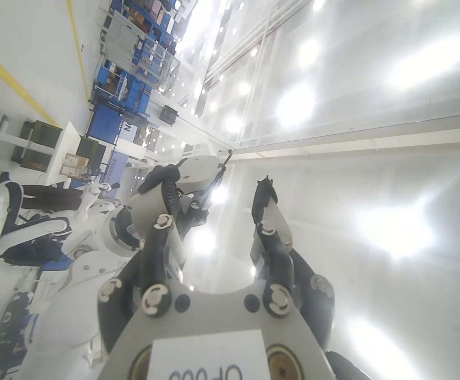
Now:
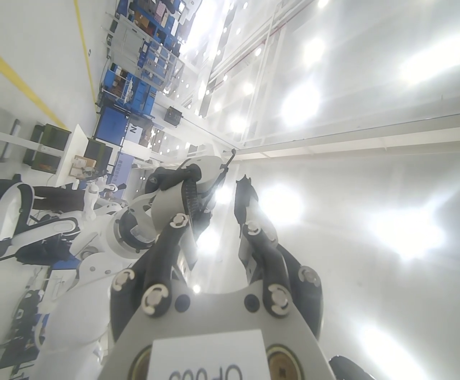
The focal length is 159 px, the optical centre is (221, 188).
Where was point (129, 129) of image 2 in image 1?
[123, 127]
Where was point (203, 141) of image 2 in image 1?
[199, 140]
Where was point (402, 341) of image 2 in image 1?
[392, 337]
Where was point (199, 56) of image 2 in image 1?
[195, 55]
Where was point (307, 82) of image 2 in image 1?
[302, 83]
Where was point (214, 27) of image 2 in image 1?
[210, 26]
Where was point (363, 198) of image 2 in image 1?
[355, 198]
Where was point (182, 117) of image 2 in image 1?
[177, 116]
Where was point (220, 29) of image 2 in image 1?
[216, 28]
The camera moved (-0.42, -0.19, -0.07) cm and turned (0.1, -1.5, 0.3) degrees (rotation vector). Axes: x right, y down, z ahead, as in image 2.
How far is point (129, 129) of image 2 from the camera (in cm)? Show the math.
In image 1: (123, 127)
Lens distortion: small
With the camera's turn undone = (123, 127) rotated by (-0.1, 1.5, -0.3) degrees = (128, 129)
Shift in x = 128 - 129 = -1 px, too small to triangulate
Depth ~ 548.8 cm
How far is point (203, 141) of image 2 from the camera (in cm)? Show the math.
In image 1: (199, 140)
Lens distortion: small
With the camera's turn undone = (199, 140) rotated by (-0.1, 1.5, -0.3) degrees = (203, 141)
Shift in x = 203 - 203 = 0 px, too small to triangulate
Depth ~ 613.3 cm
